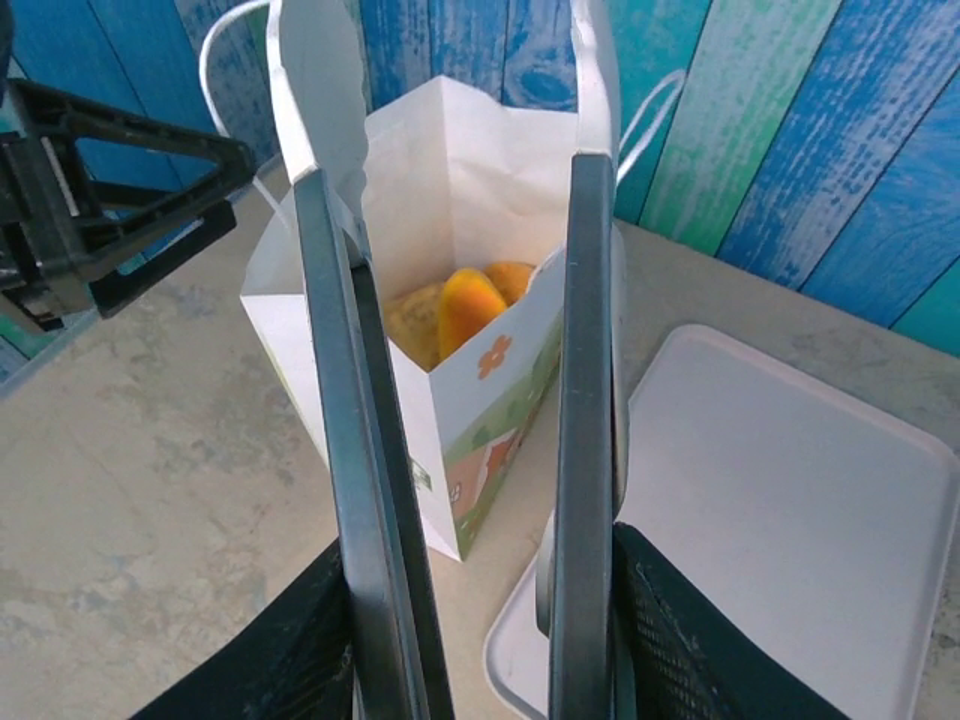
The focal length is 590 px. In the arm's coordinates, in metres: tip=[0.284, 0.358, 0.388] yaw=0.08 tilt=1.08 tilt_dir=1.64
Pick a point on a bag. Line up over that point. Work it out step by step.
Bag: pixel (495, 407)
Where the gripper would land: (486, 706)
Gap right in the image: about 0.005 m
Gap up in the image: about 0.135 m
Image right, in the arm's axes = (cos(yaw), sin(yaw)) = (cos(0.08), sin(0.08)) = (0.997, 0.080)
Image up, in the arm's axes = (-sin(yaw), cos(yaw)) = (-0.080, 0.997)
Move = gap right * image right + gap up * image up = 0.005 * (0.997, 0.080) + 0.135 * (-0.080, 0.997) = (-0.006, 0.135) m
Goal = tip + move = (0.284, 0.358) + (-0.006, 0.135) = (0.278, 0.493) m
Length of the move = sqrt((-0.006)^2 + 0.135^2) = 0.135 m
Already lined up (within 0.02 m)? 0.135 >= 0.02, so no
